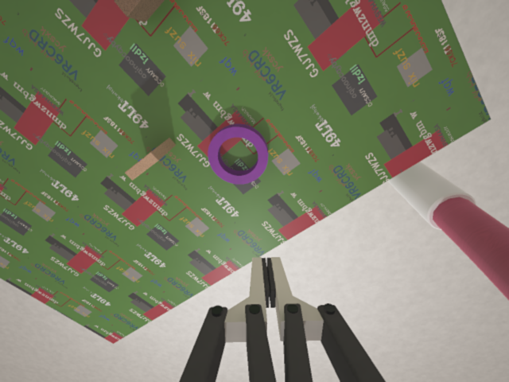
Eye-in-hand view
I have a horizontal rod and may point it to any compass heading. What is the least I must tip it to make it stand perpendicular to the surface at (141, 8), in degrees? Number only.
0
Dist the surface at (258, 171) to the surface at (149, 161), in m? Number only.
0.191
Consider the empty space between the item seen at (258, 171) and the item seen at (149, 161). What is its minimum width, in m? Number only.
0.068
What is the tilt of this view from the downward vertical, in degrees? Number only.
28
